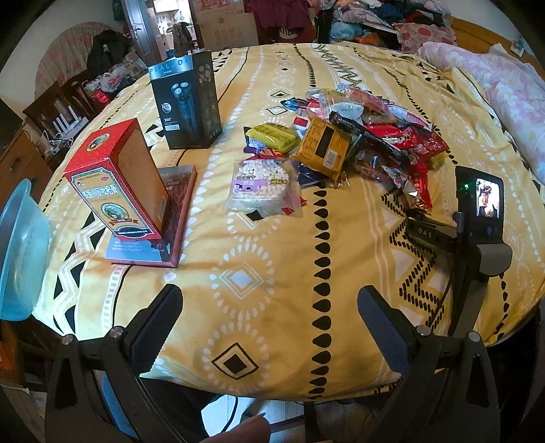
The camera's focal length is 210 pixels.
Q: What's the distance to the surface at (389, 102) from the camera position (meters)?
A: 0.341 meters.
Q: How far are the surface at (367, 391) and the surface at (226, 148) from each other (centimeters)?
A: 43.6 centimeters.
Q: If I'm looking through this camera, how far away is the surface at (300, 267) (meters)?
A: 0.235 meters.
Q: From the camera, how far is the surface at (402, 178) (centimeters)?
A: 26.6 centimeters.
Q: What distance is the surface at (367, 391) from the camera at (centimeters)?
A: 17.2 centimeters.
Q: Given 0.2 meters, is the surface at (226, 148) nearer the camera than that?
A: No.
